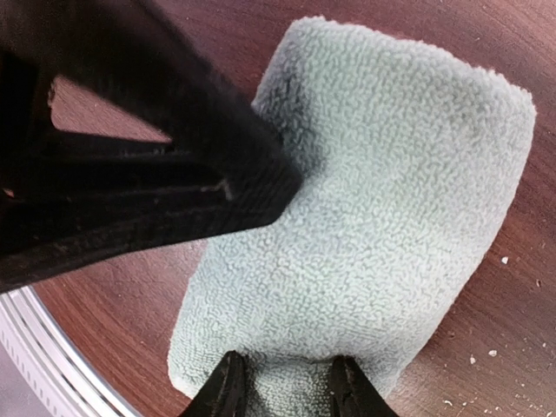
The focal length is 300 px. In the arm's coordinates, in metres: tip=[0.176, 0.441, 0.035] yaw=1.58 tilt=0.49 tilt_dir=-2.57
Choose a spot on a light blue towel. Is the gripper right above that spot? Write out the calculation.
Light blue towel: at (408, 139)
Where the gripper would land: (287, 364)
Gap right in the picture ≈ 0.037 m
Gap up in the picture ≈ 0.070 m
Picture right, in the arm's axes = (cos(yaw), sin(yaw)) = (cos(1.58), sin(1.58)) = (-0.009, 1.000)
Picture up, in the arm's axes = (-sin(yaw), cos(yaw)) = (-1.000, -0.009)
Move = gap right × picture right + gap up × picture up = 0.037 × (-0.009, 1.000) + 0.070 × (-1.000, -0.009) = (-0.070, 0.036) m
New position = tip + move = (0.176, 0.441) + (-0.070, 0.036) = (0.106, 0.477) m
Distance to move = √((-0.070)² + 0.036²) = 0.079 m
Lined up (within 0.02 m)? 0.079 ≥ 0.02, so no
